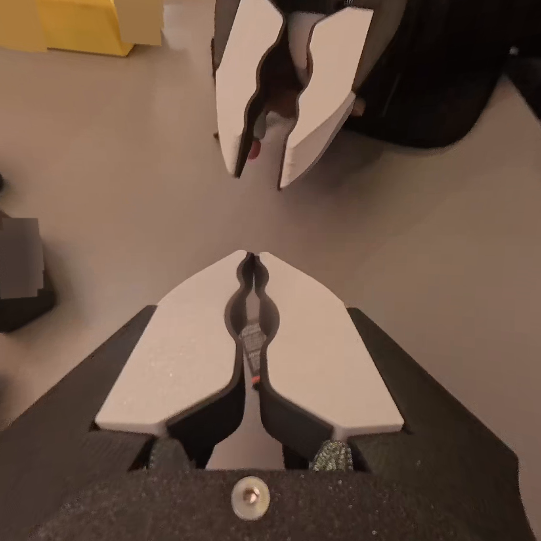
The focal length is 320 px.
Between the surface at [266, 183] and the surface at [114, 406], the one that lies farther from the camera is the surface at [266, 183].
Between the surface at [349, 226] and the surface at [222, 352], the one that lies farther from the camera is the surface at [349, 226].
Between the surface at [436, 416] and the surface at [395, 103], the one that lies farther from the camera is the surface at [395, 103].
The surface at [220, 49] lies at roughly 7 inches from the camera.
